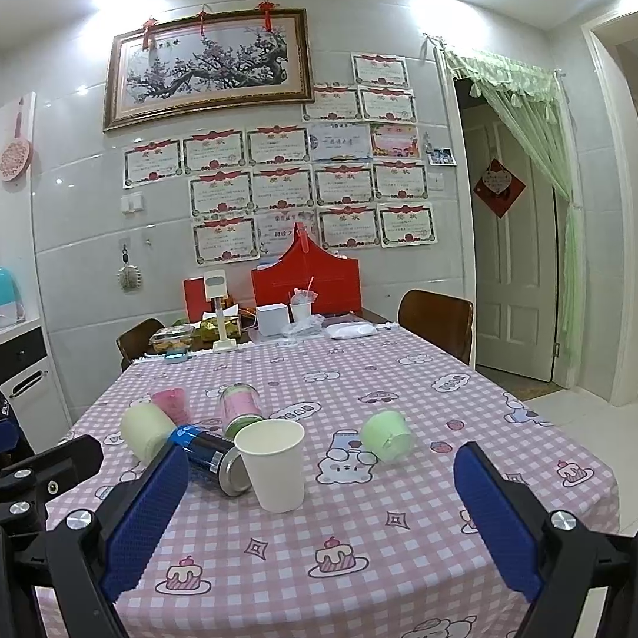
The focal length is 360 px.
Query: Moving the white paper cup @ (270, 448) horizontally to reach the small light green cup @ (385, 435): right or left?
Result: right
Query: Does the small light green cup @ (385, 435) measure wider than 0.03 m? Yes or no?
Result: yes
